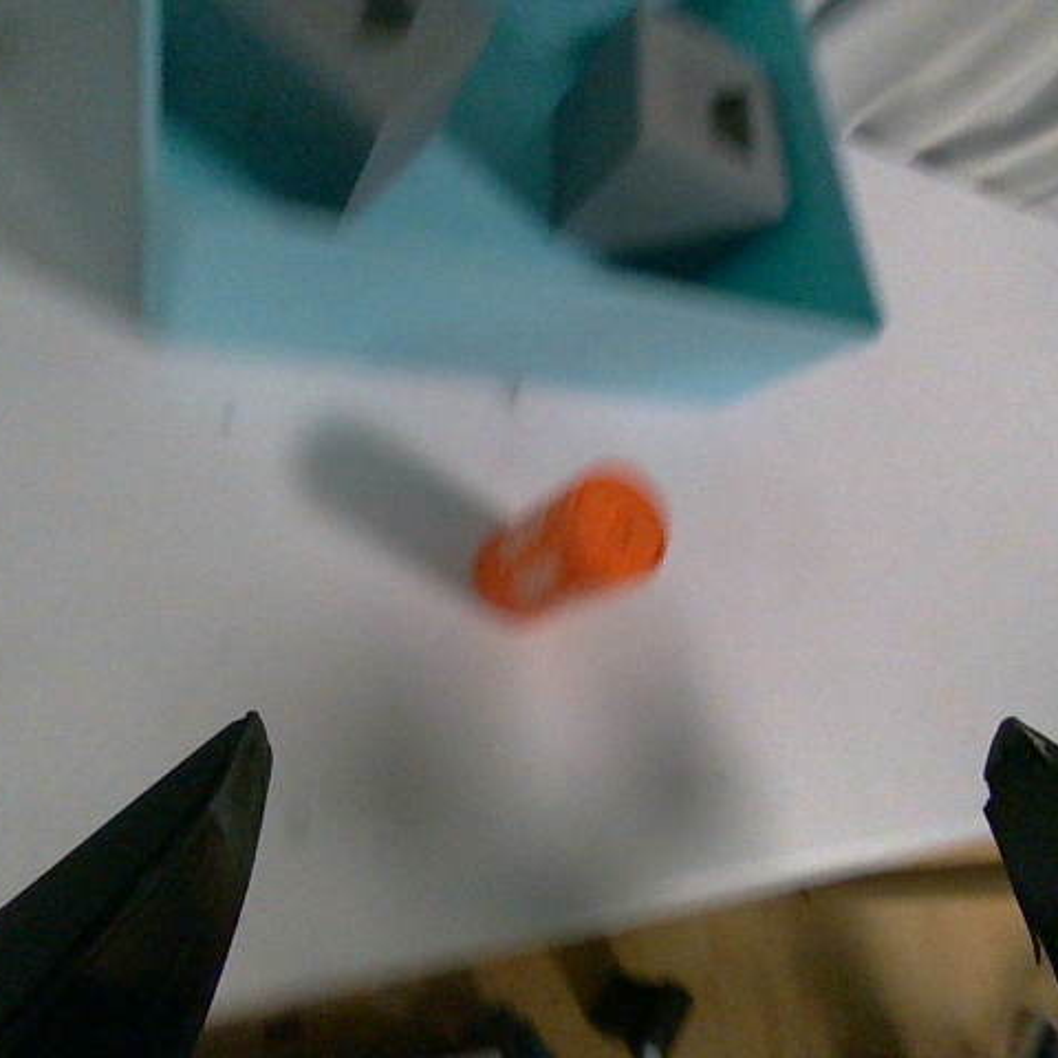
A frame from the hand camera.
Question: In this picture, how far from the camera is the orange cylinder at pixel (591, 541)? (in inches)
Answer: 12.0 inches

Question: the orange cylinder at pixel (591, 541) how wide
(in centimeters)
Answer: 3.9 centimeters

